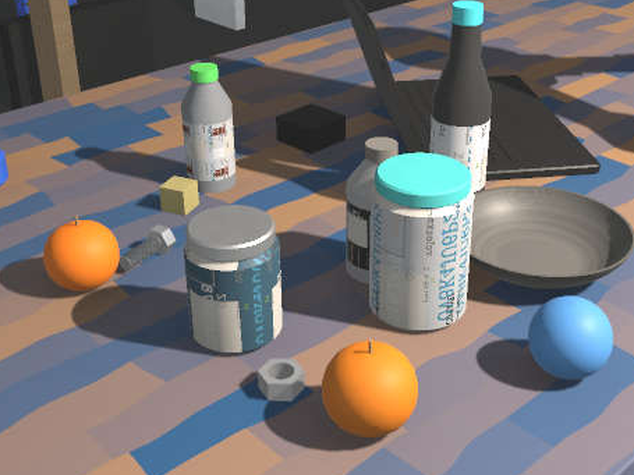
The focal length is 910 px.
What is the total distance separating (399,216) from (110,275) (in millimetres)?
286

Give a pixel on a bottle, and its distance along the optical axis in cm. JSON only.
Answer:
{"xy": [208, 131], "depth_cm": 100.1}

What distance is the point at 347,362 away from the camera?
663mm

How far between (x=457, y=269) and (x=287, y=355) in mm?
161

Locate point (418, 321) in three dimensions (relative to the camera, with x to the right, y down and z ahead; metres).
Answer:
(0.088, 0.072, 0.788)

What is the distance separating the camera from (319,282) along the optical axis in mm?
873

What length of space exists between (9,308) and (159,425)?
22.7cm

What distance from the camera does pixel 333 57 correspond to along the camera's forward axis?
1.448 metres

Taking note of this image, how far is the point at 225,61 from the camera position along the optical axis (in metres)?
1.434

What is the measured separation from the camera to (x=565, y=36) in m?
1.533

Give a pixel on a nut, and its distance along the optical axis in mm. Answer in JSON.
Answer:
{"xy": [282, 379], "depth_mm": 720}

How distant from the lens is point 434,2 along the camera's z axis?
1.731 metres

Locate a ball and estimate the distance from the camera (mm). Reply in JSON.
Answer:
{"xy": [570, 337], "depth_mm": 702}

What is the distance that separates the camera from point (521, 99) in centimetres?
124.8

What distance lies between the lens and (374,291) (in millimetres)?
805

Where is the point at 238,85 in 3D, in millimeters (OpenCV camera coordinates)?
(-115, -224, 1341)

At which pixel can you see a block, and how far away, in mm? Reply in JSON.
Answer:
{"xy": [179, 195], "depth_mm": 981}

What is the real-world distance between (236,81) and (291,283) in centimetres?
56.6
